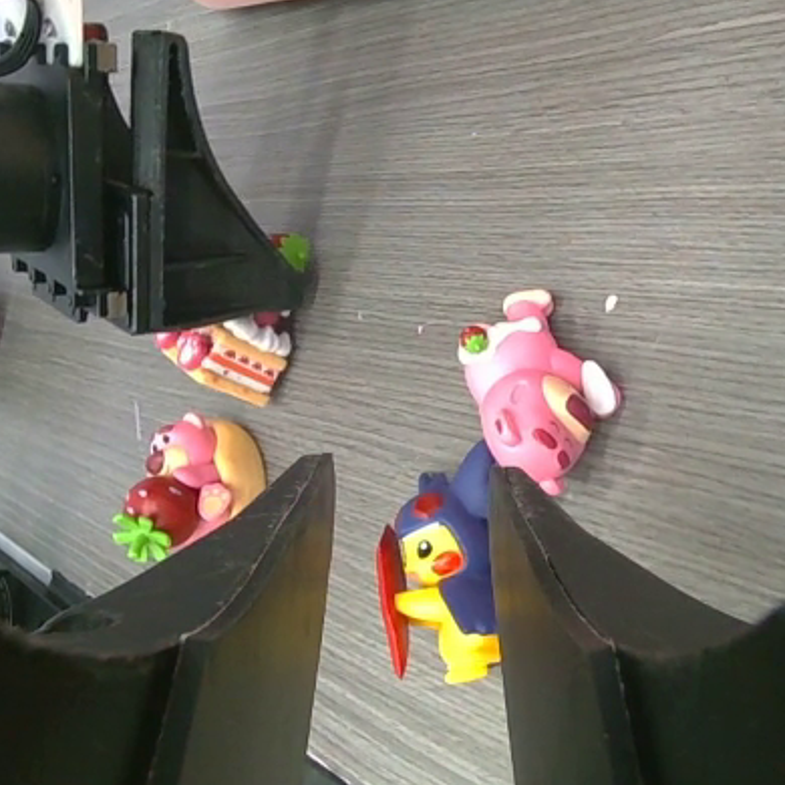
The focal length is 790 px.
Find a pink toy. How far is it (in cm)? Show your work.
Location: (542, 397)
Edge pixels: (486, 324), (579, 456)
Span in pixels = sqrt((579 - 486)^2 + (456 - 324)^2) = 161 px
True span ≈ 5.0 cm
Distance from the camera = focal length * true span / span in pixels = 790 * 5.0 / 161 = 24.5 cm
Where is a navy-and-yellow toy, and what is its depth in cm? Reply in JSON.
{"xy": [433, 544], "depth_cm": 24.1}
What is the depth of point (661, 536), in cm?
23.0
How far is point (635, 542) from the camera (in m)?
0.235
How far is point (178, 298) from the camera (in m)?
0.297
